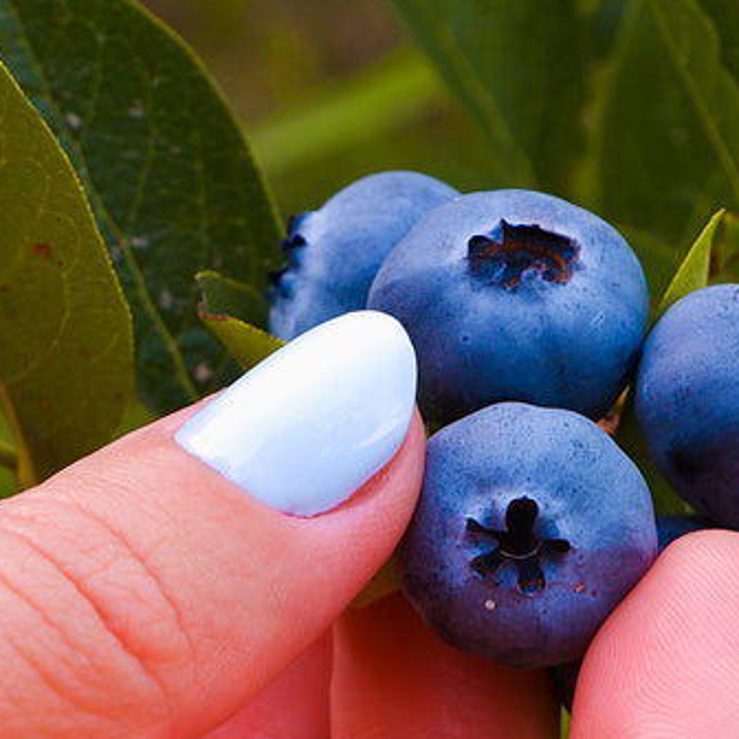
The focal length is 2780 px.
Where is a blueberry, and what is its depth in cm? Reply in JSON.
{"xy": [515, 304], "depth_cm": 16.7}
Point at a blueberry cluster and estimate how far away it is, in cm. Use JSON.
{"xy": [713, 440], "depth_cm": 16.7}
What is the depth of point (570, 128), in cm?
22.2
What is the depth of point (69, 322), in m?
0.180
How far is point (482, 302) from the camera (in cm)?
16.7
